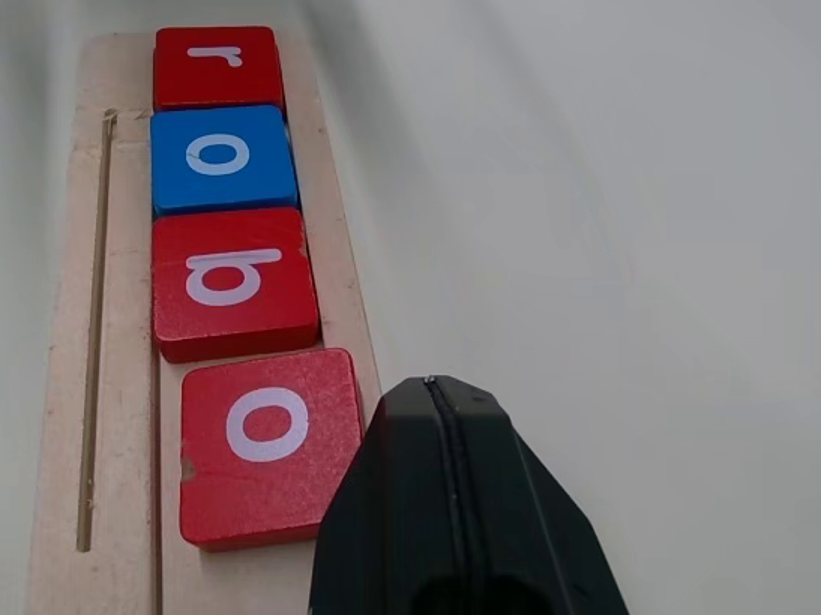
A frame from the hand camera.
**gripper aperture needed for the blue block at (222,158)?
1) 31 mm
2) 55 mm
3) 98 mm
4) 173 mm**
1

